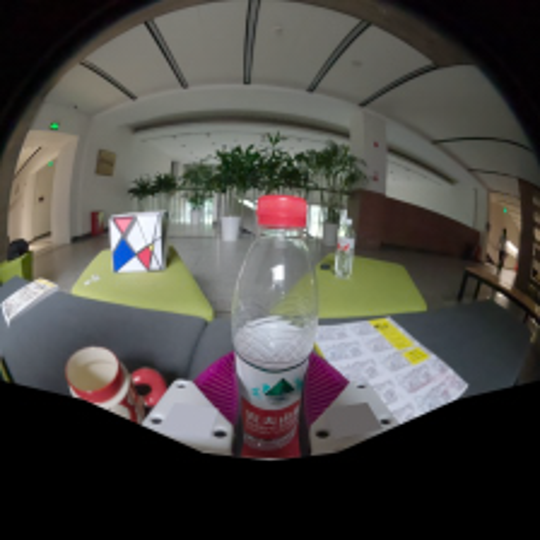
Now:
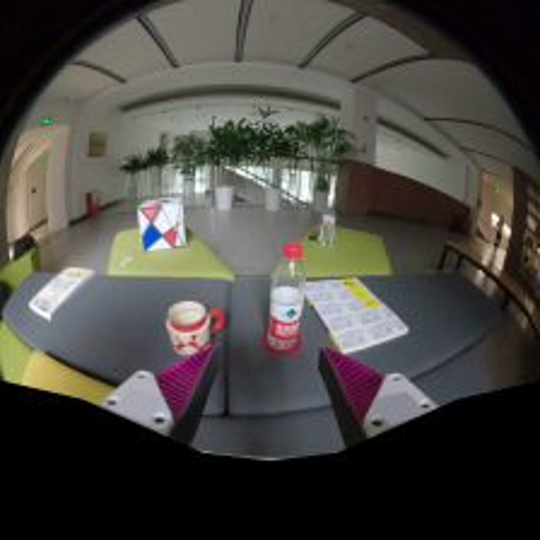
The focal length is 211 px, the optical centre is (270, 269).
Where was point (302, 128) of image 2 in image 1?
[312, 156]
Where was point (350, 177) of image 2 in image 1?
[361, 207]
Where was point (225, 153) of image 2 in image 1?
[232, 179]
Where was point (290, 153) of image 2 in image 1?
[300, 182]
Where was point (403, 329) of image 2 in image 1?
[462, 387]
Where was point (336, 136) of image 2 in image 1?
[346, 163]
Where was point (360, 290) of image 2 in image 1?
[397, 336]
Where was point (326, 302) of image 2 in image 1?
[352, 360]
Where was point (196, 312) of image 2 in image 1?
[112, 370]
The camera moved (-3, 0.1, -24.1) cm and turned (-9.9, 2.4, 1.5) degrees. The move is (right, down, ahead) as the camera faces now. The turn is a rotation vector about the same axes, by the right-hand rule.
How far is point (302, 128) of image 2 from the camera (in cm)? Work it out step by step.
In image 1: (312, 156)
Lens distortion: too large to triangulate
Depth ≈ 309.4 cm
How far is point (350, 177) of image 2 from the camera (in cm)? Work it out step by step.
In image 1: (361, 207)
Lens distortion: too large to triangulate
Depth ≈ 375.3 cm
